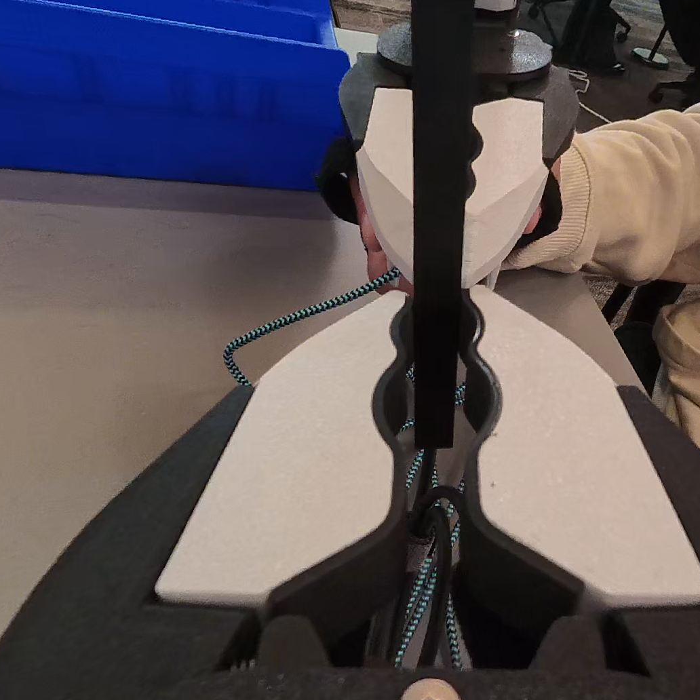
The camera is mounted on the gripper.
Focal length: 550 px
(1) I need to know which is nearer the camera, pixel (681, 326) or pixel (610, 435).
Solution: pixel (610, 435)
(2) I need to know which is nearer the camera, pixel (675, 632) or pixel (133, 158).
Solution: pixel (675, 632)
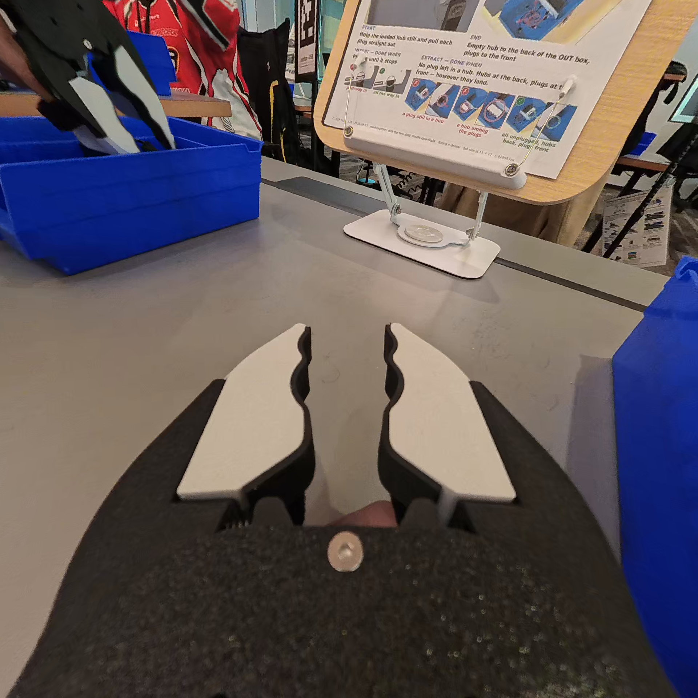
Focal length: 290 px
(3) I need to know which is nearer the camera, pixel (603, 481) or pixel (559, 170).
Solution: pixel (603, 481)
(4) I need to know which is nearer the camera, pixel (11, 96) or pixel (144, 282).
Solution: pixel (144, 282)
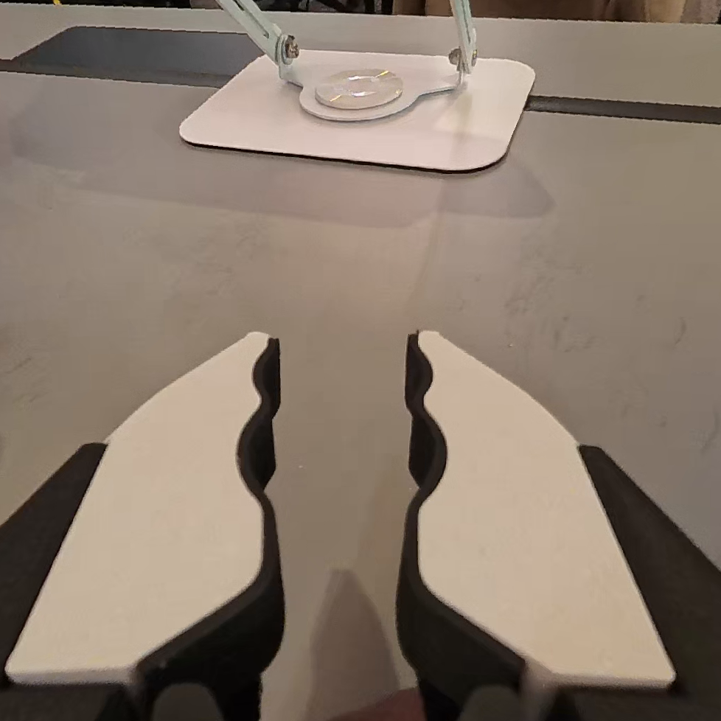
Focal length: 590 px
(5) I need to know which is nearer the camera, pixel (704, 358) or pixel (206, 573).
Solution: pixel (206, 573)
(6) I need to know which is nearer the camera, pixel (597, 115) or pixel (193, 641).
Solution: pixel (193, 641)
